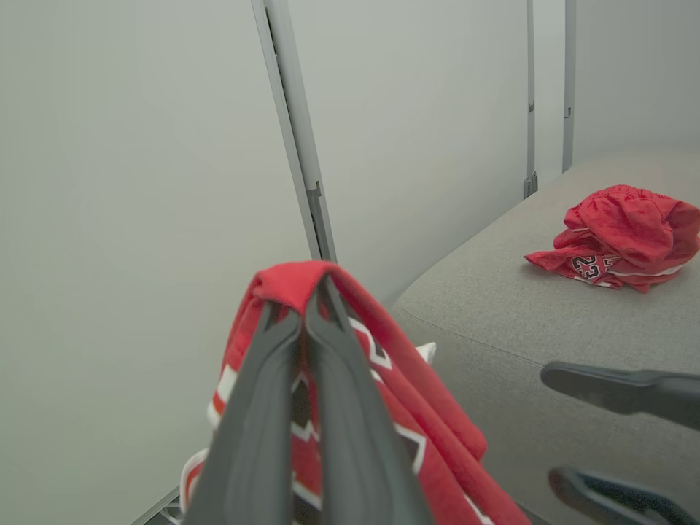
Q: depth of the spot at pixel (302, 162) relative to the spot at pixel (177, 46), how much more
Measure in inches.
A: It's 8.8 in farther away.
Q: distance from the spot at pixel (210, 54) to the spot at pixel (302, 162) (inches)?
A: Roughly 10.3 in in a straight line.
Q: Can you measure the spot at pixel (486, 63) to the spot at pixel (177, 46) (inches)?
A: roughly 38.8 in
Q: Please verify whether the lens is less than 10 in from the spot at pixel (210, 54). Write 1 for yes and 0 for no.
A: 0
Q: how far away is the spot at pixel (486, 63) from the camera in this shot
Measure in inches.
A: That's 44.8 in.
